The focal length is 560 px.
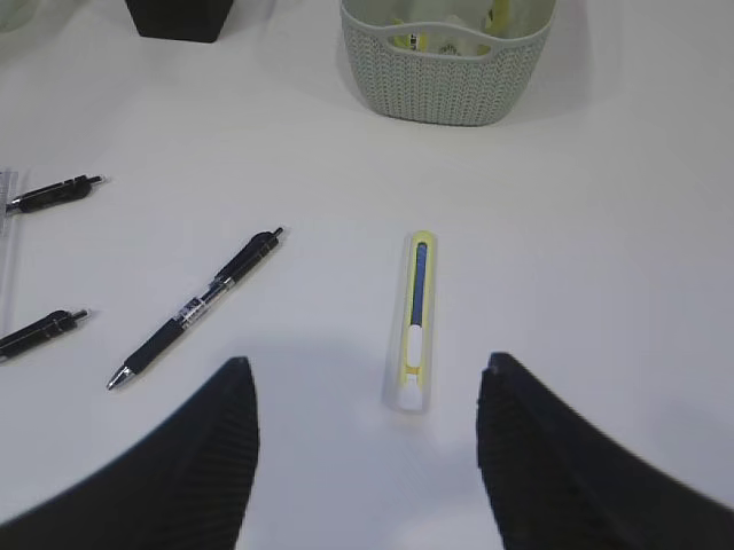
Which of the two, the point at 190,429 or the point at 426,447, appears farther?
the point at 426,447

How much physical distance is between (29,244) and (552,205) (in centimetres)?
37.3

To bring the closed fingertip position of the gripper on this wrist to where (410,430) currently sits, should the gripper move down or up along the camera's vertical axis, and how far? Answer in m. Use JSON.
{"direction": "down", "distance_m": 0.077}

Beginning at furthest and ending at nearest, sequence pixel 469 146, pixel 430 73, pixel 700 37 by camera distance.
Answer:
pixel 700 37 → pixel 469 146 → pixel 430 73

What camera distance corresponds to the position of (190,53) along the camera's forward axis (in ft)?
1.671

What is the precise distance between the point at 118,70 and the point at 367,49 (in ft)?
0.798

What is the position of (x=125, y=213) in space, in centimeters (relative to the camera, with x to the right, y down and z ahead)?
(-17.8, -2.9, 41.4)

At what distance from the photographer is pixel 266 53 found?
0.506 m

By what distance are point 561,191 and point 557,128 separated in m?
0.064

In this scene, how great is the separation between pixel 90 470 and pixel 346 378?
0.152 metres

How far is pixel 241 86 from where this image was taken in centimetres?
48.4

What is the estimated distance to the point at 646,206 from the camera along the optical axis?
404 millimetres

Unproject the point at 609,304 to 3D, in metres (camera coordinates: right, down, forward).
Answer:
(0.155, 0.033, 0.363)

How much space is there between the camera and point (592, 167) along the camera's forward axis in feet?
1.390

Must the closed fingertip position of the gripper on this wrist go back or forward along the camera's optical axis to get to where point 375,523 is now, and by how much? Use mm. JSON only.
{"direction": "forward", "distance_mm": 179}

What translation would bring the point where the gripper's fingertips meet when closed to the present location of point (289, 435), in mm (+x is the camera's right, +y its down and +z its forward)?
(-44, 80, 204)

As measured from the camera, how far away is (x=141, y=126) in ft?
1.514

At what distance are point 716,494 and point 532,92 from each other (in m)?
0.315

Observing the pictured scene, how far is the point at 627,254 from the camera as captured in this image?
382 millimetres

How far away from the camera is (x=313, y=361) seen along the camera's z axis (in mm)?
348

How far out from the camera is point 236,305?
0.371 m

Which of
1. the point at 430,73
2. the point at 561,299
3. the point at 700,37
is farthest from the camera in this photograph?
the point at 700,37

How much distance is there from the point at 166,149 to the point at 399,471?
301mm

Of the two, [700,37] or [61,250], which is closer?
[61,250]

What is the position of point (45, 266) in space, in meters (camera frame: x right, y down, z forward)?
(-0.223, 0.009, 0.391)

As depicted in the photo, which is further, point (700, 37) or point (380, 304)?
point (700, 37)

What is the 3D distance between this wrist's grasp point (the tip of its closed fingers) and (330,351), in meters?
0.234
